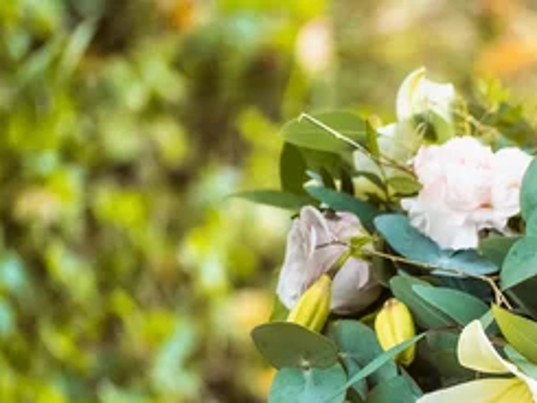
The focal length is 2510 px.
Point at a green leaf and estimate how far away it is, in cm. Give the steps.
Pixel: (428, 248)
Opposite edges: (373, 224), (494, 272)
Size in pixels = √((494 − 373)² + (272 − 224)²) = 130 px
Actual size ≈ 6.8 cm
Distance from the camera = focal length × actual size / size in pixels = 2510 × 6.8 / 130 = 131.3 cm
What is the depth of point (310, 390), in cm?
125.7
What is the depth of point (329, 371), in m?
1.268
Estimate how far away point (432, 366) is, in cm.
131.1
